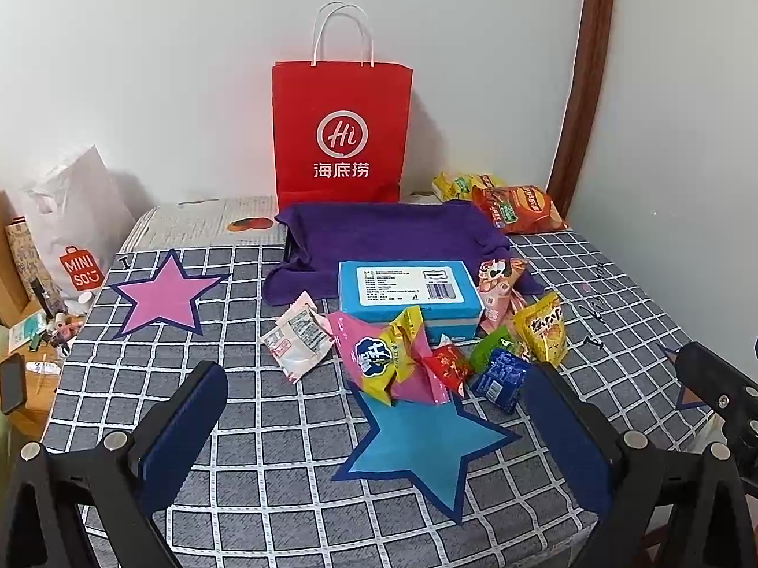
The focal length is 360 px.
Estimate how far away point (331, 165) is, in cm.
58.9
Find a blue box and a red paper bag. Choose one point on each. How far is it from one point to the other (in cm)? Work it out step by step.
Blue box: at (374, 290), depth ≈ 38.4 cm
Red paper bag: at (339, 115), depth ≈ 53.8 cm
Gap across the image ≈ 27.4 cm
Depth gap = 53.8 − 38.4 = 15.4 cm
Total distance = √(gap across the image² + depth gap²) = √(27.4² + 15.4²) = 31.4 cm
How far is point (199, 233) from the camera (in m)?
0.561
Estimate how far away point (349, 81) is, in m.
0.507
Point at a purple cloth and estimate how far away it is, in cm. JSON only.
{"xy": [325, 233], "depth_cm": 57.9}
